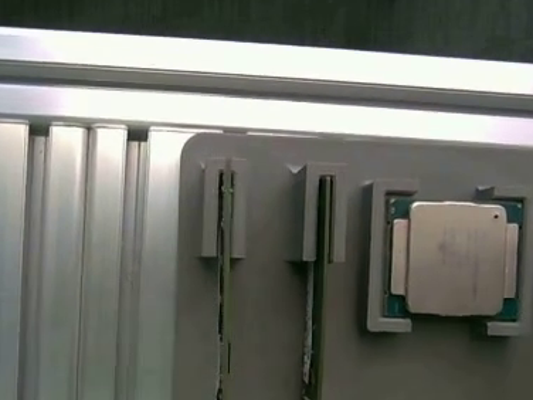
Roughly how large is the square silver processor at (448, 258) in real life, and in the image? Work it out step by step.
Real span: about 4.7 cm
Edges: (392, 257), (512, 261)
Apparent span = sqrt((512 - 392)^2 + (261 - 257)^2) = 120 px
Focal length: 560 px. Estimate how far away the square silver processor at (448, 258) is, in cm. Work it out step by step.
Depth = focal length * real span / apparent span = 560 * 4.7 / 120 = 21.9 cm
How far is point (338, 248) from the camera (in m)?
0.201
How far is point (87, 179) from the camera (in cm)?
22.7
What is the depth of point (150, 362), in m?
0.227
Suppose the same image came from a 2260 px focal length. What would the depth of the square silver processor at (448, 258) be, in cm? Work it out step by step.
Depth = focal length * real span / apparent span = 2260 * 4.7 / 120 = 88.5 cm
